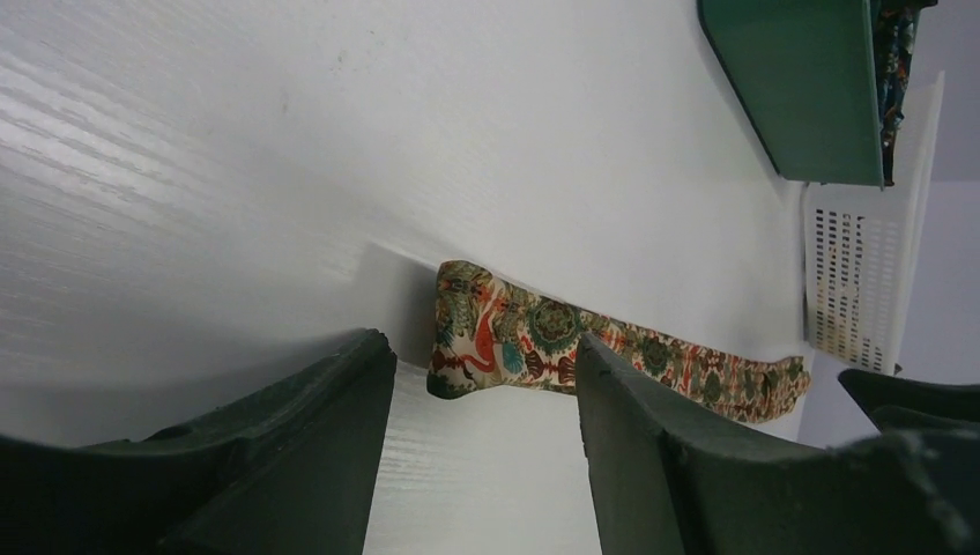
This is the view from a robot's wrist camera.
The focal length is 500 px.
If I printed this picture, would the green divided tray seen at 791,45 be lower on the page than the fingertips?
no
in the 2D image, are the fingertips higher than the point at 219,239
no
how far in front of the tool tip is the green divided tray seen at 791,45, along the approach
21.0 centimeters
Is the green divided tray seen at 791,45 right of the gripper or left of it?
right
